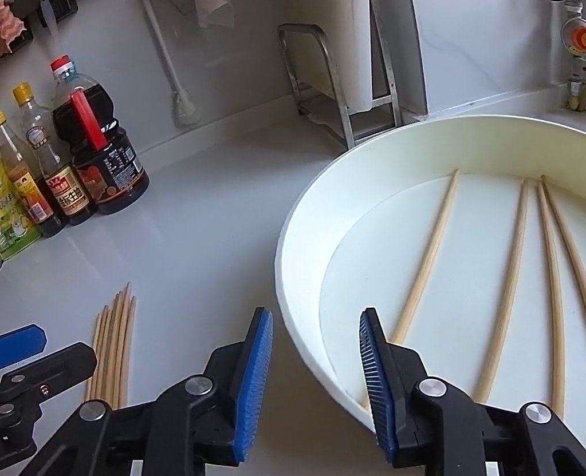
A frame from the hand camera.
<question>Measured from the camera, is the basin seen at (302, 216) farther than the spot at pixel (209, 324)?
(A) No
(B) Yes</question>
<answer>(A) No</answer>
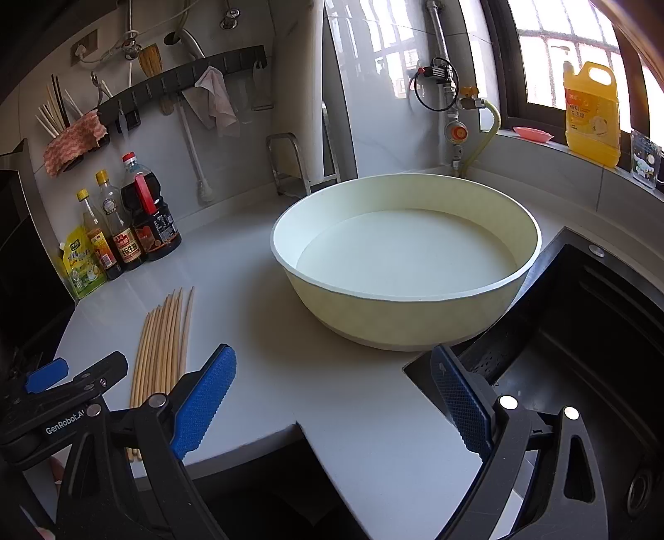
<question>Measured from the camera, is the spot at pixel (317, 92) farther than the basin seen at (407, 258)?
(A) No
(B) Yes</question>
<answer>(B) Yes</answer>
